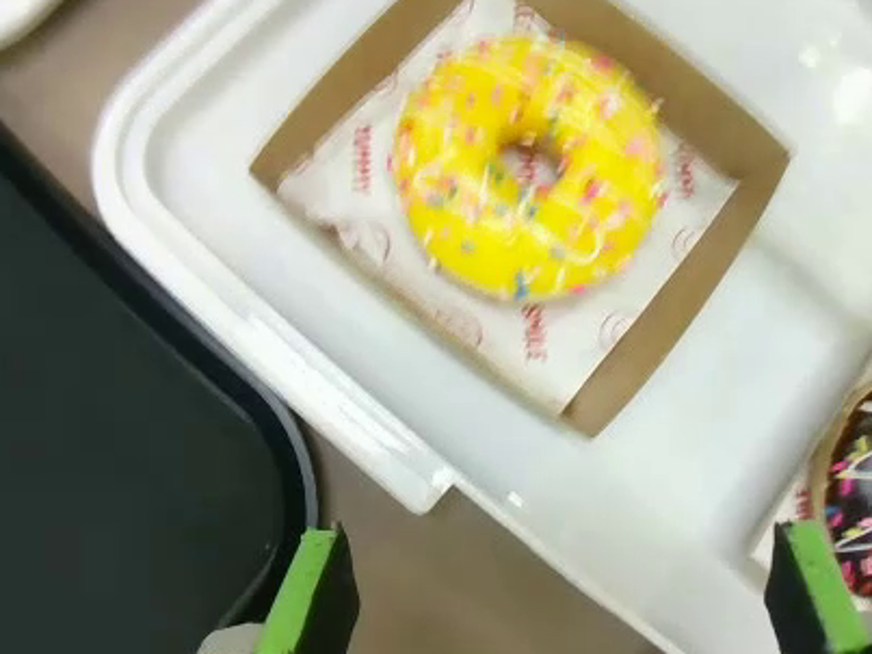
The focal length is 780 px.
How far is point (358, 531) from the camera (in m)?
0.256
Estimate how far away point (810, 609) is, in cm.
10.5
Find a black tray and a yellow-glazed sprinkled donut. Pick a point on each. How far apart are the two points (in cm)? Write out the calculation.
Black tray: at (76, 494), depth ≈ 24.3 cm
Yellow-glazed sprinkled donut: at (526, 245), depth ≈ 24.2 cm
Offset in the image plane ≈ 18.5 cm
Depth offset = 24.3 - 24.2 = 0.1 cm
Distance = sqrt(offset in the image plane^2 + depth offset^2) = sqrt(18.5^2 + 0.1^2) = 18.5 cm
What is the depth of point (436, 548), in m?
0.260
